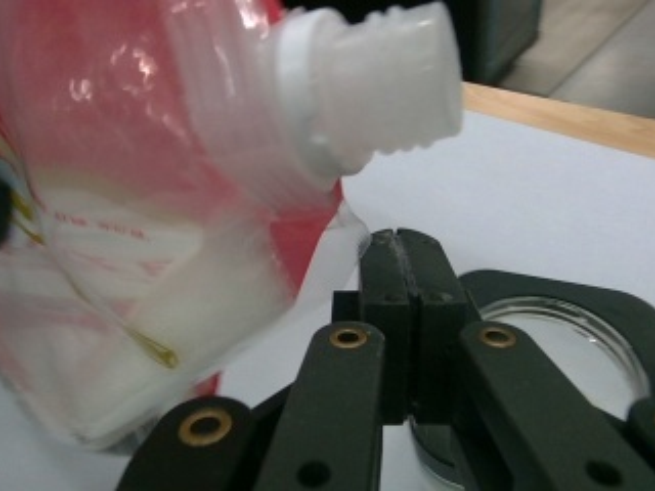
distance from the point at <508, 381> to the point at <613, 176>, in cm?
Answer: ~30.5 cm
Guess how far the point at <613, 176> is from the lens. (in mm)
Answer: ~299 mm
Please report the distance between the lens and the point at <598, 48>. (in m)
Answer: ~1.838 m
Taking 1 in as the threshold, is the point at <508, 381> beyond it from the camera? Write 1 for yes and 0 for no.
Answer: 1
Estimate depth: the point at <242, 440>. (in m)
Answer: ~0.054 m
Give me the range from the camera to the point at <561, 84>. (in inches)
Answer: ~66.2 in
